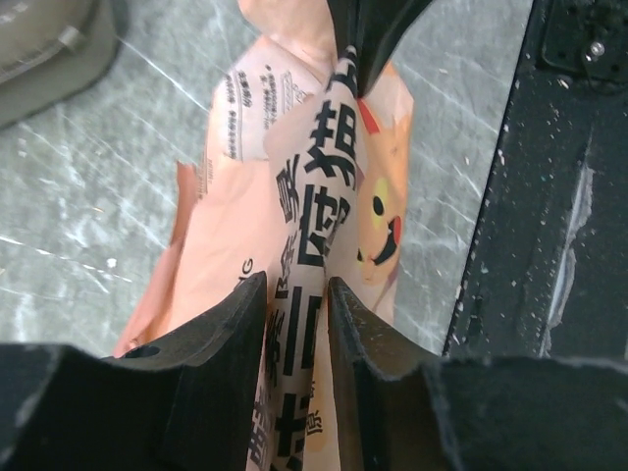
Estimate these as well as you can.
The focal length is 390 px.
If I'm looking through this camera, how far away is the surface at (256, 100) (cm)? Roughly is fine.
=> 19 cm.
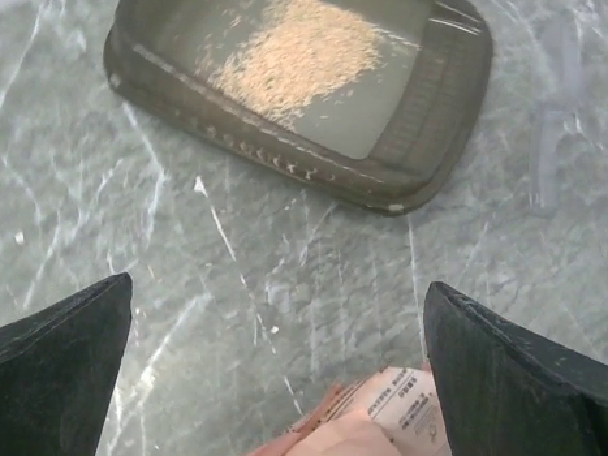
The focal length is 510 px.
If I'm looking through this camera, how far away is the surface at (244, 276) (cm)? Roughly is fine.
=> 49 cm.
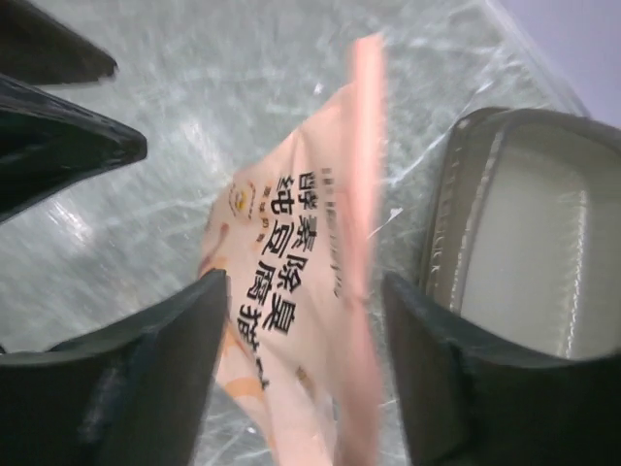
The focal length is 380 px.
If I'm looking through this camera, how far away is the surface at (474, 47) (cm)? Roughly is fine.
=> 51 cm.
